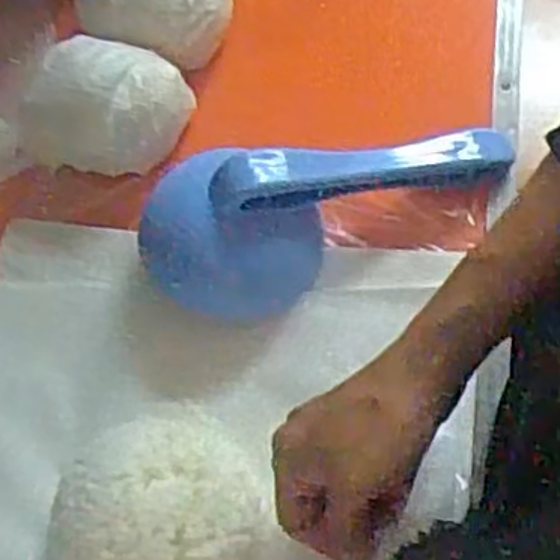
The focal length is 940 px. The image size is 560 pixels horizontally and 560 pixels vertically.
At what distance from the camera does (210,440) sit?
462 millimetres

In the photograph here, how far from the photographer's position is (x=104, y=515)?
0.436 m

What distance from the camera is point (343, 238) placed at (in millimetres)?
522

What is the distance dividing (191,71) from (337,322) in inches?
7.08

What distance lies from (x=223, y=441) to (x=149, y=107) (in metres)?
0.182

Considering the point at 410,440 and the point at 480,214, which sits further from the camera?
the point at 480,214

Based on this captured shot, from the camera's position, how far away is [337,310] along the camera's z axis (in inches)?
19.49

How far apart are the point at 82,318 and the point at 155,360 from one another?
48mm

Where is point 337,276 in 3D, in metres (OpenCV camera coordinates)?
(0.031, -0.002, 0.505)

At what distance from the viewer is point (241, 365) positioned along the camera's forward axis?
1.633ft

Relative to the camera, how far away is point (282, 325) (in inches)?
19.65

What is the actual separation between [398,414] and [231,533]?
0.347 feet

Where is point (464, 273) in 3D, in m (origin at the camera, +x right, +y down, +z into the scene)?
(0.077, -0.003, 0.392)

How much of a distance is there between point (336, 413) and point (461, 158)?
0.164 metres

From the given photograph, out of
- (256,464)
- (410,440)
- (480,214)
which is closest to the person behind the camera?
(410,440)

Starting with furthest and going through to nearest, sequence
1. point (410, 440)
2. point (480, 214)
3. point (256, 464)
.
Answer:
point (480, 214)
point (256, 464)
point (410, 440)

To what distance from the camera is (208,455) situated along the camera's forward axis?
456 mm

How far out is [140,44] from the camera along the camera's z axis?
54.7cm

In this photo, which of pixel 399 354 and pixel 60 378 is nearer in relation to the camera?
pixel 399 354

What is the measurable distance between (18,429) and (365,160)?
227 millimetres

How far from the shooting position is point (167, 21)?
0.545 metres

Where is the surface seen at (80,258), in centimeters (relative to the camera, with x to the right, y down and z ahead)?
(-10.9, -1.2, 52.7)

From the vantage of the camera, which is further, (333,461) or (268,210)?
(268,210)
